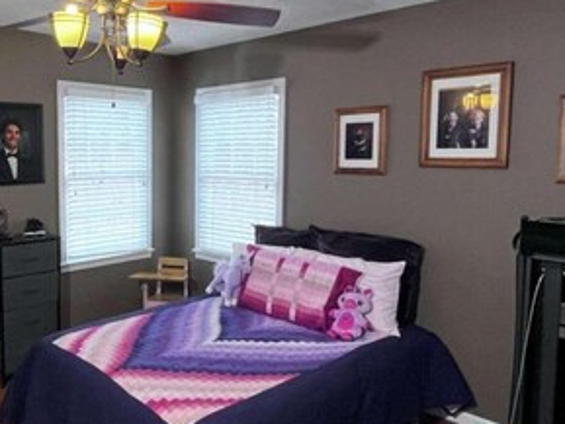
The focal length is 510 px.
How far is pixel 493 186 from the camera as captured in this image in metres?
3.15

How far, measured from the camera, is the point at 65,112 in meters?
3.66

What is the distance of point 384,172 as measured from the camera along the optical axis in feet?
11.4

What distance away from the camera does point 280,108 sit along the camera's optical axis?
3.87 meters

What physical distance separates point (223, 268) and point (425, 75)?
170cm

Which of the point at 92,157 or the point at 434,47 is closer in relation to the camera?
the point at 434,47

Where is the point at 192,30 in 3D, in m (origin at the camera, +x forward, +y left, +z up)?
(3.55, 0.65, 1.28)

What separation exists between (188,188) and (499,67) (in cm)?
251

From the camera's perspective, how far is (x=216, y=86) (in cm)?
420

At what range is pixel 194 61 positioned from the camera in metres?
4.33

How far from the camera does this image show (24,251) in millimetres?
3194

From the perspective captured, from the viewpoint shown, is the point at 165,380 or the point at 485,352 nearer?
the point at 165,380

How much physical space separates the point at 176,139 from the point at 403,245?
220 cm

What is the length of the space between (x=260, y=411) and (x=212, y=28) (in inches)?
101

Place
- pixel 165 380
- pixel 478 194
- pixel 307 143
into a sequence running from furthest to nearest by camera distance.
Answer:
1. pixel 307 143
2. pixel 478 194
3. pixel 165 380

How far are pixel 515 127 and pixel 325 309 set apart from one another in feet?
4.57

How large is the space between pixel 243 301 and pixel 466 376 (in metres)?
1.32

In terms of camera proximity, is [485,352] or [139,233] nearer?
[485,352]

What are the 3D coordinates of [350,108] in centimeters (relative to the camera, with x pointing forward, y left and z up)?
(358, -41, 69)

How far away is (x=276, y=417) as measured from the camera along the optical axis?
6.81 ft

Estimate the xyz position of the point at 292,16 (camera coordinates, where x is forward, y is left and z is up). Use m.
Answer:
(3.37, -0.03, 1.26)

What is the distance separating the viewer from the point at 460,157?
3223 mm

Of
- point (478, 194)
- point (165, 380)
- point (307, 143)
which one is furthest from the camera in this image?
point (307, 143)
